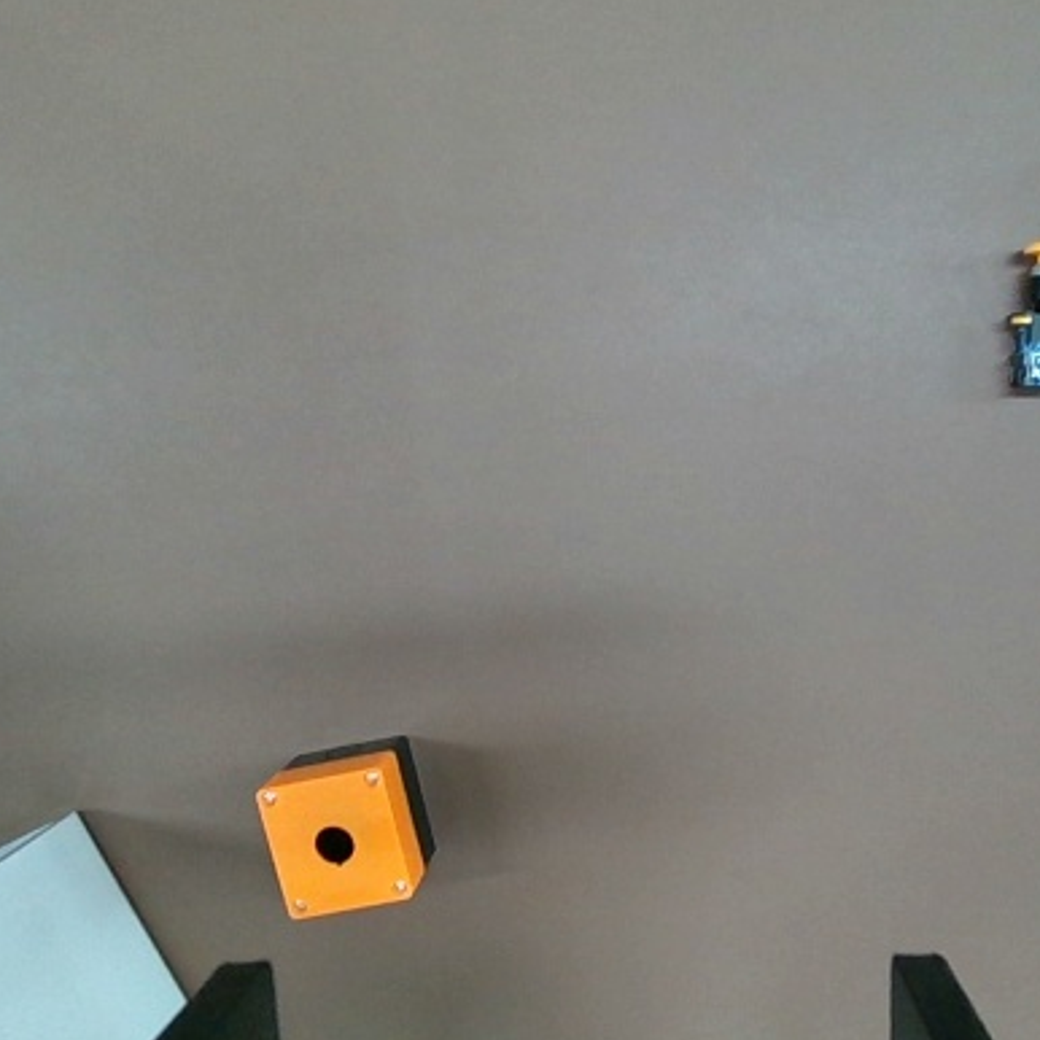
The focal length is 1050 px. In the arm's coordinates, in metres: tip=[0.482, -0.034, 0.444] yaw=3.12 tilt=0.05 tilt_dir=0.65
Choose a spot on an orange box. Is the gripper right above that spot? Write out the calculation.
Orange box: at (343, 809)
Spot straight below the gripper: (656, 586)
Gap right in the picture ≈ -0.172 m
Gap up in the picture ≈ -0.113 m
Picture right, in the arm's axes = (cos(yaw), sin(yaw)) = (cos(3.12), sin(3.12)) = (-1.000, 0.022)
Picture up, in the arm's axes = (-sin(yaw), cos(yaw)) = (-0.022, -1.000)
Move = gap right · picture right + gap up · picture up = -0.172 · (-1.000, 0.022) + (-0.113) · (-0.022, -1.000) = (0.174, 0.109) m
Target = tip + move = (0.482, -0.034) + (0.174, 0.109) = (0.656, 0.075) m
Distance to move = √(0.174² + 0.109²) = 0.205 m
Lined up (within 0.02 m)? 0.205 ≥ 0.02, so no
